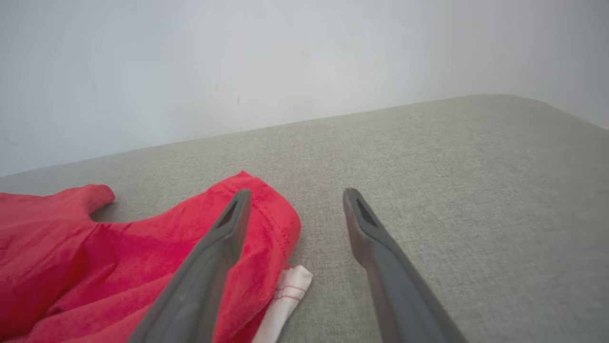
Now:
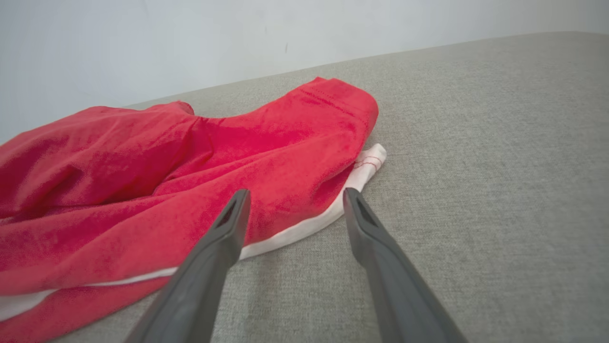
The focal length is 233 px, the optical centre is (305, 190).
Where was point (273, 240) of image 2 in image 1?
out of view
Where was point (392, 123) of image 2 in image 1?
[326, 218]
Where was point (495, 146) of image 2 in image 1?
[429, 253]
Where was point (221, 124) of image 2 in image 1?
[125, 231]
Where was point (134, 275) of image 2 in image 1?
out of view
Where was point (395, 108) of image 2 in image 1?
[330, 197]
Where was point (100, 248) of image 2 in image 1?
out of view
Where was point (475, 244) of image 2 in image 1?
out of view
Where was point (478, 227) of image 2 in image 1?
out of view
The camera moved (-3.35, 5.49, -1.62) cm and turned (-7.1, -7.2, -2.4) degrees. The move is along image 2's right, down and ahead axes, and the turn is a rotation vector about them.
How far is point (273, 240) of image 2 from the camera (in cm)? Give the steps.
Match in image 1: out of view, so can't triangulate
Depth by eye ≈ 13.1 cm
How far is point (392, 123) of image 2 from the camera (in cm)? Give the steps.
Match in image 1: (326, 218)
Lens distortion: small
Corrected for the turn = (326, 218) rotated by (7.1, 7.2, 2.4) degrees = (355, 191)
Shift in y = 191 − 123 = 68 px
Pixels from centre = 191 − 190 = 1 px
Depth = (focal length × move down − pixels from centre × move ahead) ÷ shift = (233 × 5.49 − 1 × (-1.62)) ÷ 68 = (1279.17 − (-1.62)) ÷ 68 = 1280.79 ÷ 68 = 18.8 cm
